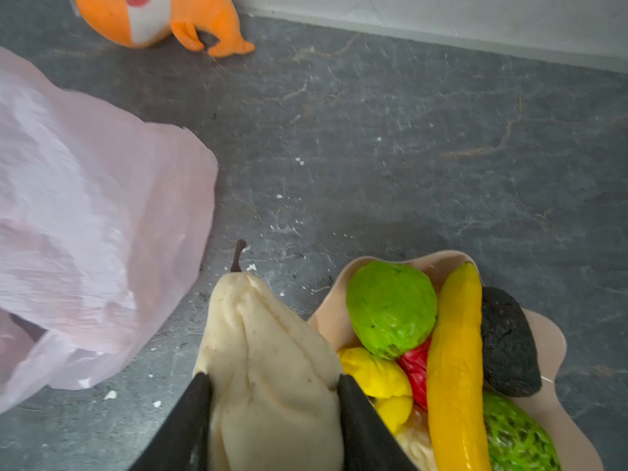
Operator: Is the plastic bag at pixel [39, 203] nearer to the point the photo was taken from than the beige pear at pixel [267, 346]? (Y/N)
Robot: N
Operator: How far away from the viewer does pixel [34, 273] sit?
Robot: It's about 0.120 meters away.
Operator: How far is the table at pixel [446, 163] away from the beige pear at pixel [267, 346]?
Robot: Roughly 0.356 meters.
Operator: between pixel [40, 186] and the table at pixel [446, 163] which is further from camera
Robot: The table at pixel [446, 163] sits farther back.
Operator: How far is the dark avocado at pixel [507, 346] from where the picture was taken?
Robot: It's roughly 0.232 meters from the lens.
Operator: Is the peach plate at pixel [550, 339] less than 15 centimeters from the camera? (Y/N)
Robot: N
